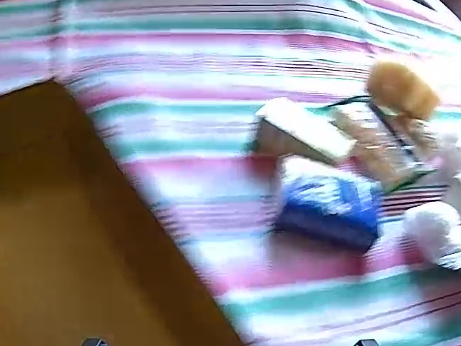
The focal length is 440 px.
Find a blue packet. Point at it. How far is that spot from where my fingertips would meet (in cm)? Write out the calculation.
Where the fingertips would meet: pixel (228, 341), depth ≈ 13.1 cm
Blue packet: pixel (319, 201), depth ≈ 29.0 cm
Ahead = object depth − fingertip depth = 29.0 − 13.1 = 15.9 cm
Right of the fingertips ≈ 6.1 cm
Down from the fingertips ≈ -5.2 cm
Distance = √(ahead² + right² + down²) = √(15.9² + 6.1² + (-5.2)²) = 17.8 cm
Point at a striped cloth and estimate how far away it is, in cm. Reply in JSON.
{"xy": [169, 43], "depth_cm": 41.3}
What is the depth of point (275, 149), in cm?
34.2
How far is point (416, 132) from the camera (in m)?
0.369
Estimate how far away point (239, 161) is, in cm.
33.5
